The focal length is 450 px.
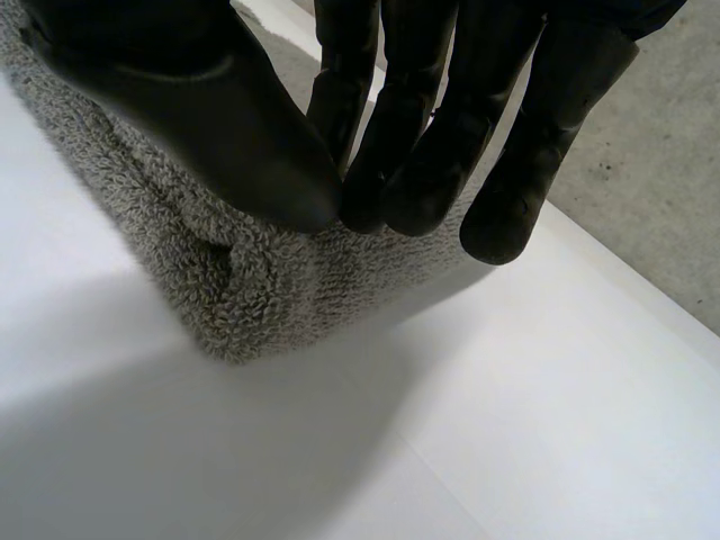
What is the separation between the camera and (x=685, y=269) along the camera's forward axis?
21.02 inches

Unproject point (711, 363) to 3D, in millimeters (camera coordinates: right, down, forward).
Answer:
(352, 97, 434)

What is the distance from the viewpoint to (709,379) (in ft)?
1.329

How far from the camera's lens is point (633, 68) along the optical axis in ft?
1.734

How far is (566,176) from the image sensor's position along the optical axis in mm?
589

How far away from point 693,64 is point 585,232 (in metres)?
0.217

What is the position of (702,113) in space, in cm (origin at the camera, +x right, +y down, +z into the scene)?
(39.5, -17.5, 50.0)

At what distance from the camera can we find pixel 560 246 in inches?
19.19

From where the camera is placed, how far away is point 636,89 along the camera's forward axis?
53.1cm

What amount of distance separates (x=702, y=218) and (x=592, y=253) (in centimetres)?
13.5

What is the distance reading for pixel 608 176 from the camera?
0.563m

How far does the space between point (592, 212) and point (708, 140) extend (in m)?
0.141

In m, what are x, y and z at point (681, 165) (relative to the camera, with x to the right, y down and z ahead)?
(0.385, -0.119, 0.519)

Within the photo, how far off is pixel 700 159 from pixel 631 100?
0.340 ft

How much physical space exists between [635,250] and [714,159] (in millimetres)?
130

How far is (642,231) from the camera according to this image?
0.552 m

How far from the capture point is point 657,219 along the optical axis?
0.541 metres
